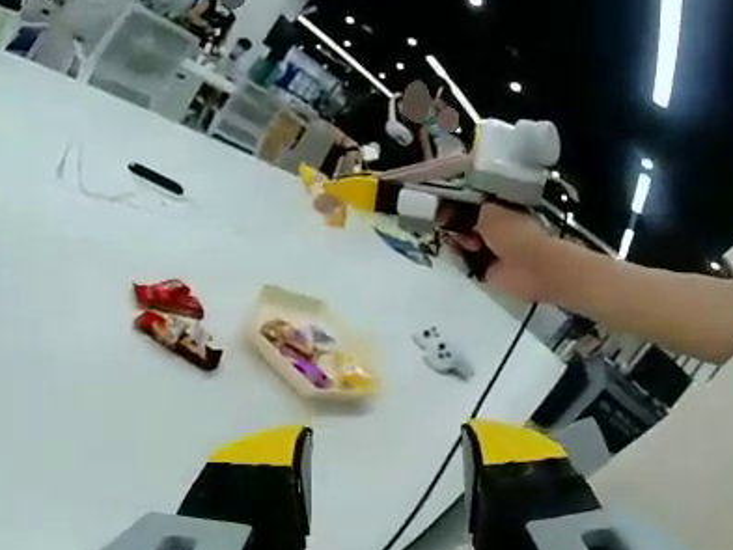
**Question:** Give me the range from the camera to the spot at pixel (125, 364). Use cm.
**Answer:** 30.2

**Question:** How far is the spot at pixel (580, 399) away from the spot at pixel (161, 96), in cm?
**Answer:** 348.8

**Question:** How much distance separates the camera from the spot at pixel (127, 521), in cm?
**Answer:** 18.9

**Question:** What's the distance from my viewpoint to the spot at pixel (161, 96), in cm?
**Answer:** 161.7

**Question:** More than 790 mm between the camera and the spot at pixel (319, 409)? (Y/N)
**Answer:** N

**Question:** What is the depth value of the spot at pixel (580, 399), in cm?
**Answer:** 271.8

